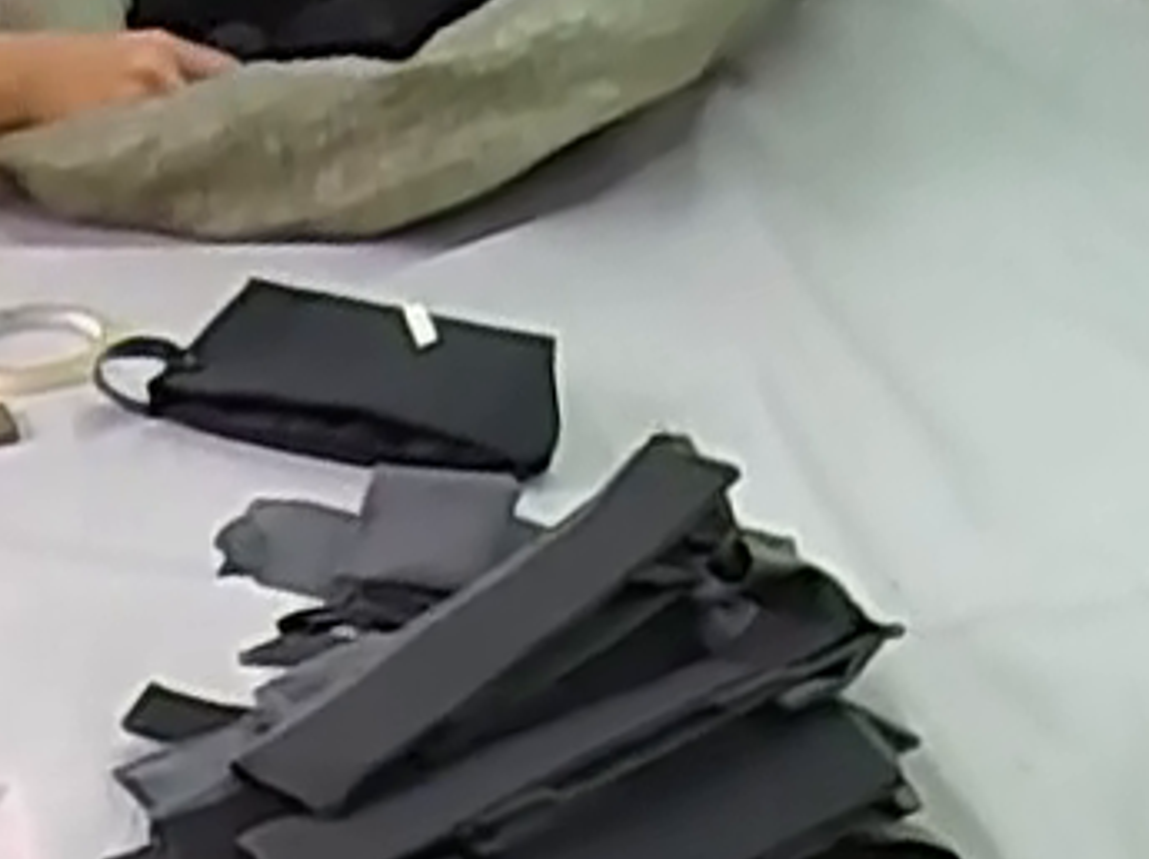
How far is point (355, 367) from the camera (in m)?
0.975
